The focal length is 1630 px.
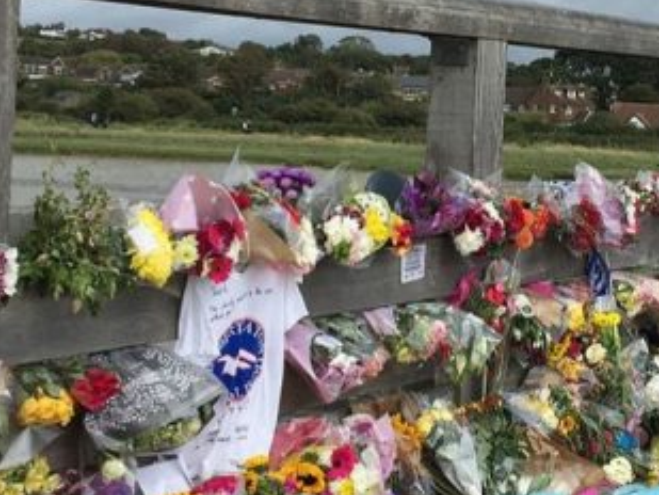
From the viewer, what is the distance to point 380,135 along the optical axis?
5621mm

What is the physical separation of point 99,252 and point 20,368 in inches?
12.2

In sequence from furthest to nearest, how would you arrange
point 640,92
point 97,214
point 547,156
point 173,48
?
point 640,92, point 547,156, point 173,48, point 97,214

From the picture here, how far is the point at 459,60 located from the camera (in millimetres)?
5439

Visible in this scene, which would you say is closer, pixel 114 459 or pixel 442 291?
pixel 114 459

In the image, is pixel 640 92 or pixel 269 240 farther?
pixel 640 92

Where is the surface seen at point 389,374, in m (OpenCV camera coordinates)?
(0.19, 0.40, 5.10)

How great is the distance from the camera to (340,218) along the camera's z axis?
462 centimetres

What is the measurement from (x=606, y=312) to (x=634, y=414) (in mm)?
441

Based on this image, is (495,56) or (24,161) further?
(495,56)

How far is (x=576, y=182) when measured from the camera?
624cm

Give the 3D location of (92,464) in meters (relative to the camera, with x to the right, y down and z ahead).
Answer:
(-0.56, 0.51, 3.95)

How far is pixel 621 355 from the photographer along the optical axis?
6.25 meters

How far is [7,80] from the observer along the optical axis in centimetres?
365

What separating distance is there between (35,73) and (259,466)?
114 cm

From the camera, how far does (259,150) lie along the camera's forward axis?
4.94 m

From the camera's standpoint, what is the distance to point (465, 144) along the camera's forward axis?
18.0 feet

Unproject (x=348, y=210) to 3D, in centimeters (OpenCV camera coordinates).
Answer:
(6, -11, 469)

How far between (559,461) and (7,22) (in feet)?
8.64

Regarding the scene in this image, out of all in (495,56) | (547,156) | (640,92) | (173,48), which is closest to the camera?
(173,48)

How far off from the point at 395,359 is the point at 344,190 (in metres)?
0.56

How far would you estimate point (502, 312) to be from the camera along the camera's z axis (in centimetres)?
556

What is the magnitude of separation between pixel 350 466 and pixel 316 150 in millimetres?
1203
